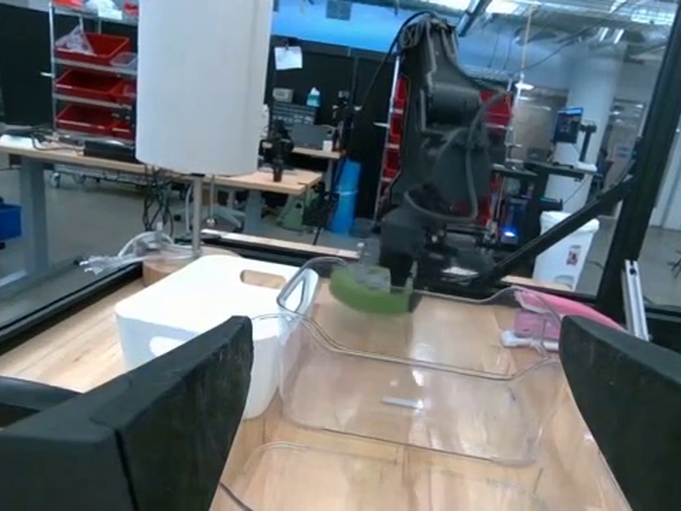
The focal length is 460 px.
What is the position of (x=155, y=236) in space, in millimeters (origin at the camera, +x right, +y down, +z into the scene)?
(-294, -30, 753)

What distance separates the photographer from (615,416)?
0.276ft

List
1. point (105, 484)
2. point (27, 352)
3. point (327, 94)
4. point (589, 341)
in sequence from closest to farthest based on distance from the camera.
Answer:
point (105, 484) < point (589, 341) < point (27, 352) < point (327, 94)

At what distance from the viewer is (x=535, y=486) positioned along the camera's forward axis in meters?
0.351

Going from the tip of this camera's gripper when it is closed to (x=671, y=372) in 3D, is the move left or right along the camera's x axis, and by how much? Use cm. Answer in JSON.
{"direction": "right", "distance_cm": 3.7}

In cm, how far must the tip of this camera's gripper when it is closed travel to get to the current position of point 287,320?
31.1

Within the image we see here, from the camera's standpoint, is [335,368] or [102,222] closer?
[335,368]

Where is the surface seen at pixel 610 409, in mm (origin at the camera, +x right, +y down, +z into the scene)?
(52, 30, 85)

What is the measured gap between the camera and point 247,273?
575mm

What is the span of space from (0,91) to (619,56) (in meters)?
4.989

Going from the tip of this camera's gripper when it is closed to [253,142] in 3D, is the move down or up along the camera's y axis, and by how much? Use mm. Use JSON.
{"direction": "up", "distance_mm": 178}

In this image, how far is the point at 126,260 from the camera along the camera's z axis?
682 millimetres

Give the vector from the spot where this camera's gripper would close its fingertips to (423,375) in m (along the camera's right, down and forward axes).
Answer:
(0.073, 0.110, 0.385)

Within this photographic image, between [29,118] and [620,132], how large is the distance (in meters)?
4.836

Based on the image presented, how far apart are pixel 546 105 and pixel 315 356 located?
14.234 feet

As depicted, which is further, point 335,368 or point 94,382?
point 335,368

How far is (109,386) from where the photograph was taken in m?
0.072

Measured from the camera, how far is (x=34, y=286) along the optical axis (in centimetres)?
309.8

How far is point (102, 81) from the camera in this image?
318.6 cm

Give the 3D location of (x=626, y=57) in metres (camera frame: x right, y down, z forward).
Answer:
(2.730, -1.894, 4.197)

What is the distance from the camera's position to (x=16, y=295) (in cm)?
295.4

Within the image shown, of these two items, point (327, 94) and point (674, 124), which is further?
point (327, 94)

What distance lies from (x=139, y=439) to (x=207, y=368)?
0.065 ft

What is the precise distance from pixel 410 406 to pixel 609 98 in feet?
15.956

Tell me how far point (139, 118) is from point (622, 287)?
2.454 feet

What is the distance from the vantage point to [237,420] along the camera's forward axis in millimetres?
97

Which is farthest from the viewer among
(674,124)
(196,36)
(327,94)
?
(327,94)
